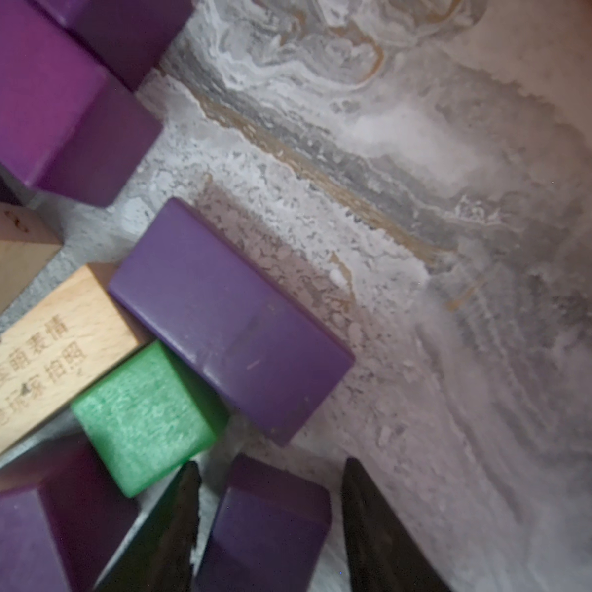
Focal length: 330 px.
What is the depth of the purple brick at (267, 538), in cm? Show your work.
Actual size ~ 2.7 cm
Edge pixels: (213, 521), (318, 555)
Apparent size = sqrt((318 - 213)**2 + (555 - 521)**2) = 110 px
Depth = focal length * actual size / apparent size = 330 * 2.7 / 110 = 8.1 cm
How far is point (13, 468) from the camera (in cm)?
8.9
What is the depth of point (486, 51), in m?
0.088
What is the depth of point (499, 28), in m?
0.087
